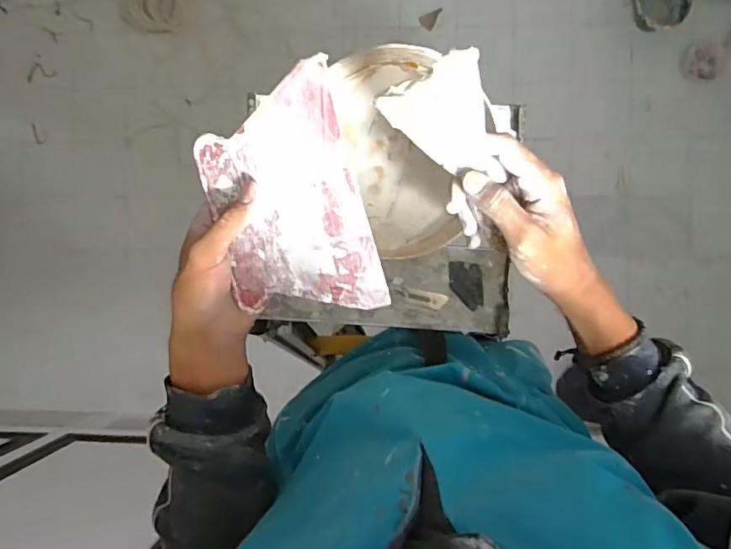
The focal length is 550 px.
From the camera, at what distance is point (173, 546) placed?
16.58 inches

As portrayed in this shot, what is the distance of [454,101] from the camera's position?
1.237 ft

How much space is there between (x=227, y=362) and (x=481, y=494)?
0.23 meters

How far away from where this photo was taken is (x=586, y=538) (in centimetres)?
25.3

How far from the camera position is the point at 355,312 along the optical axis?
1.945ft

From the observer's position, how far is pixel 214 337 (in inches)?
16.47

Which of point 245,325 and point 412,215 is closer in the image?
point 245,325

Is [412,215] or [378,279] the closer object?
[378,279]

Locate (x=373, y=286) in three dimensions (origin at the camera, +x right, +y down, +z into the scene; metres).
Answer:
(0.006, 0.008, 0.377)

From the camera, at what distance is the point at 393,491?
309mm

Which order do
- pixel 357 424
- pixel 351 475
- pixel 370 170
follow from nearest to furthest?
pixel 351 475, pixel 357 424, pixel 370 170

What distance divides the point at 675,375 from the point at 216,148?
1.244ft

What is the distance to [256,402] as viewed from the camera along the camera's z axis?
44.8 cm

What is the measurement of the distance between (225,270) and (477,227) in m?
0.20

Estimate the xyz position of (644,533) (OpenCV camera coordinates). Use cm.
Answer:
(12.9, 12.0, 25.3)

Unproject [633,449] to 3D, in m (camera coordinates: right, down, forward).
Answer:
(0.211, 0.137, 0.430)

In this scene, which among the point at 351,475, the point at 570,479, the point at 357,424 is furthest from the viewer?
the point at 357,424

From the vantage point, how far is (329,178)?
14.97 inches

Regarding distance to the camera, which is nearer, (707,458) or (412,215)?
(707,458)

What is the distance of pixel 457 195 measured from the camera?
428mm

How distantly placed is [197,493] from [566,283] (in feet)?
1.04

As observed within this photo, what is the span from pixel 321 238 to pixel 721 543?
29.4cm

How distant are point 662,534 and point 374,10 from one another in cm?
283.2
